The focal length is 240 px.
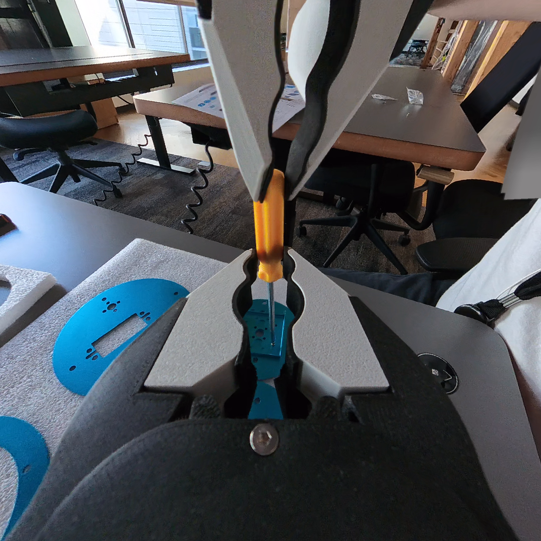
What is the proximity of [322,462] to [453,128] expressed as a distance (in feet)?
2.145

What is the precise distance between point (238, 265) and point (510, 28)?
3590mm

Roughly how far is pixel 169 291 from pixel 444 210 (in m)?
1.023

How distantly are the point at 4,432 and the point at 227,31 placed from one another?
26.3 centimetres

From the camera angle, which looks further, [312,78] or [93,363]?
[93,363]

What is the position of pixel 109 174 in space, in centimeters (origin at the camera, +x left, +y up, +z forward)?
(132.4, 79.0, 198.4)

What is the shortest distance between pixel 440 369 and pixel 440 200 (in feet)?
3.171

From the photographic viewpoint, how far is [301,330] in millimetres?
80

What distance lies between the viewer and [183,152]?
2361 mm

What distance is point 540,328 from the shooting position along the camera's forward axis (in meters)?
0.205

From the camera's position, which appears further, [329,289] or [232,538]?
[329,289]

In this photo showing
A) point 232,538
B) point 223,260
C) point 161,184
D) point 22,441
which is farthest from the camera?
point 161,184

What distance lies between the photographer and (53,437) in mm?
163

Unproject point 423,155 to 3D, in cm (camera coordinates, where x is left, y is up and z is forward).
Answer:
(-27.0, 20.3, 42.2)

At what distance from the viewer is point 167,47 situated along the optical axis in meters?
3.897

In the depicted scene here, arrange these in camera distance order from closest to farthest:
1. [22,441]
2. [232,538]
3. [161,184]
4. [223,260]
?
[232,538], [22,441], [223,260], [161,184]

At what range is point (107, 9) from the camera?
302.7 centimetres

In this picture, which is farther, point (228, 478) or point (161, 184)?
point (161, 184)

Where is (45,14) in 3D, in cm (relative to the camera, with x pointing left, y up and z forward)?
(215.3, 244.4, 232.5)

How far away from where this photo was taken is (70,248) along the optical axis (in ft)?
0.998

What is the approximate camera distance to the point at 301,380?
0.235ft

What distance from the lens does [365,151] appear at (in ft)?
1.491

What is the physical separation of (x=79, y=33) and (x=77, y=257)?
4.134 meters
